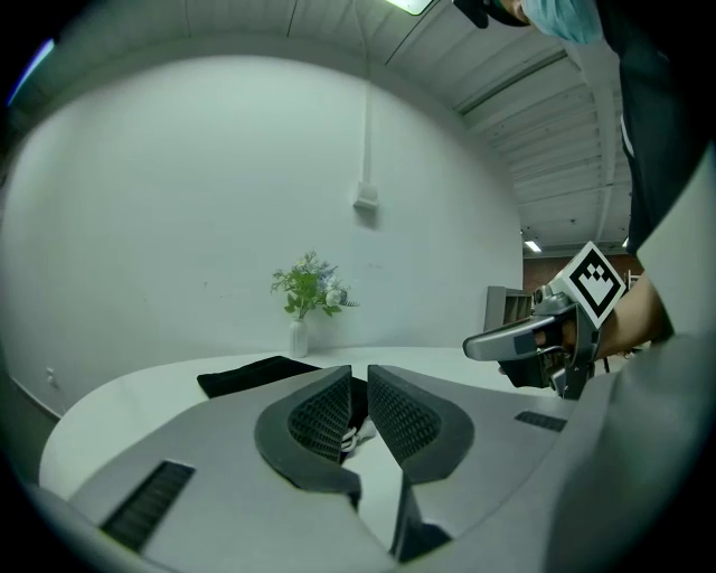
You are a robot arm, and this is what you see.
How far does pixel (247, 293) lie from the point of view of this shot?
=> Its depth is about 48.0 centimetres.
